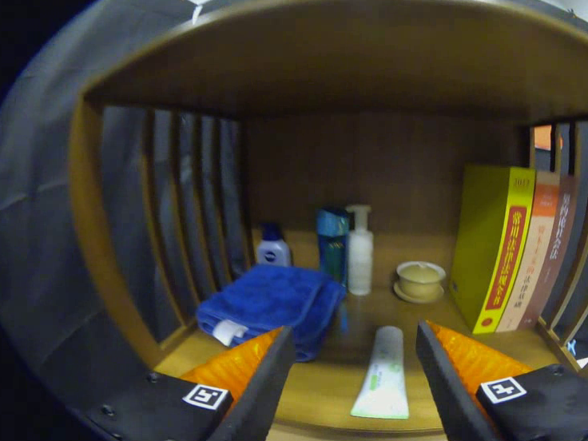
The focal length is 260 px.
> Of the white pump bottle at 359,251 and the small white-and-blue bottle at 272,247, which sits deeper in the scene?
I'd go with the small white-and-blue bottle.
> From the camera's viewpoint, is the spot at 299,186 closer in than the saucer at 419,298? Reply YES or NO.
NO
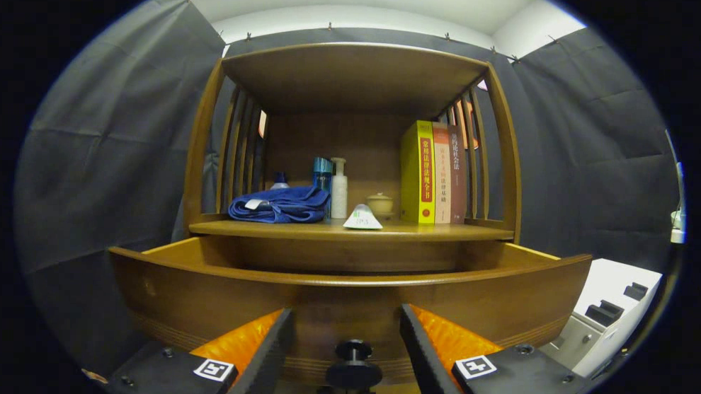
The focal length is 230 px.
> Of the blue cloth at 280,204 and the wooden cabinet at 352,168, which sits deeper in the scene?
I'd go with the wooden cabinet.
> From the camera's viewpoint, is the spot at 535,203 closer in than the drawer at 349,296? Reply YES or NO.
NO
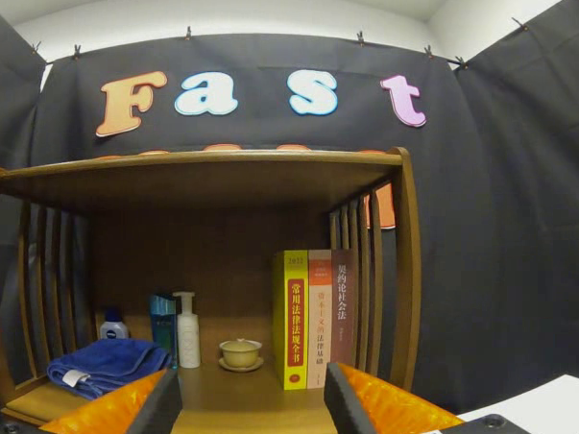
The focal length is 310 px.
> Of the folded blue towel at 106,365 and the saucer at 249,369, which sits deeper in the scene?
I'd go with the saucer.
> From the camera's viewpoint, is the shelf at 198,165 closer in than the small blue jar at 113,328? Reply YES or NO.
YES
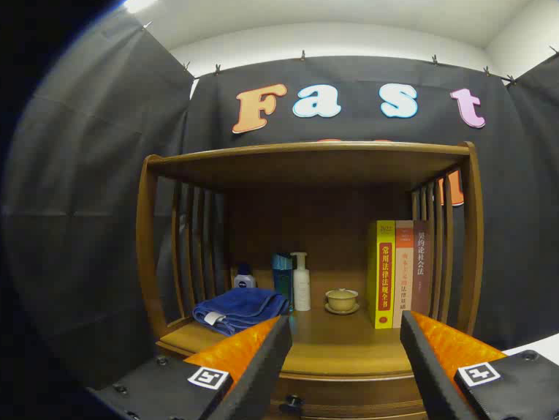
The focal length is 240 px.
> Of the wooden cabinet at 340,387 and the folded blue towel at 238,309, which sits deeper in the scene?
I'd go with the folded blue towel.
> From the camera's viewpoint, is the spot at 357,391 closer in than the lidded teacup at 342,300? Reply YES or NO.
YES
